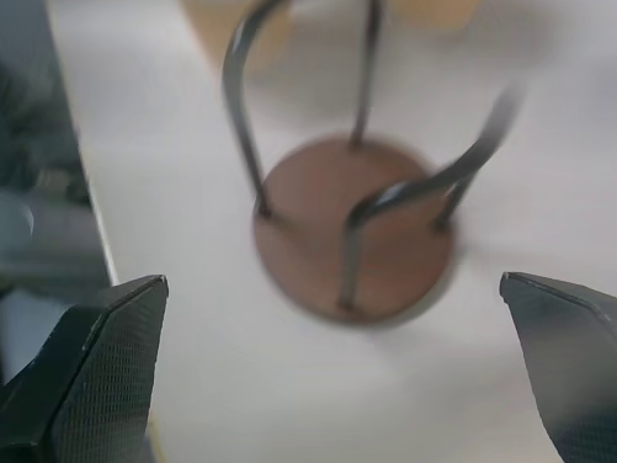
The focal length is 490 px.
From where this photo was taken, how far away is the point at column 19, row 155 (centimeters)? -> 101.9 centimeters.
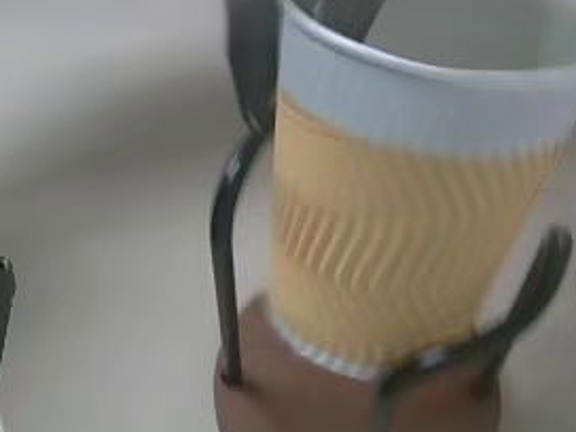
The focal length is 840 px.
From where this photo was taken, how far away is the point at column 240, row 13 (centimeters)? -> 20.0 centimeters.
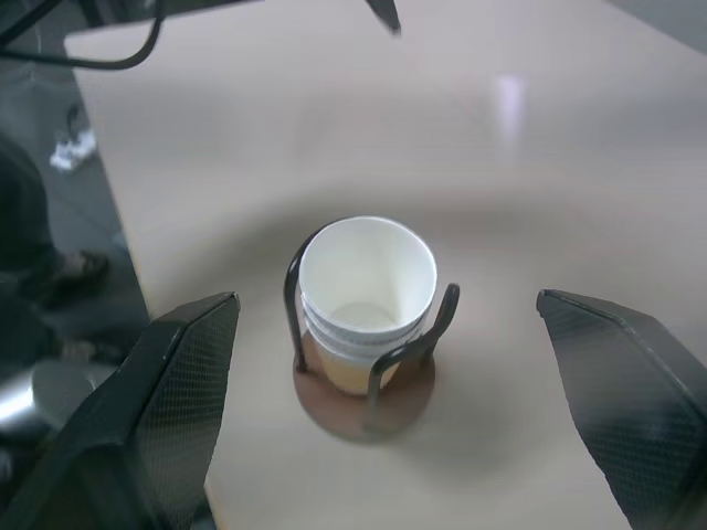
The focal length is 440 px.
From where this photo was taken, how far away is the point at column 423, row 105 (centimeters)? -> 50.7 centimeters.
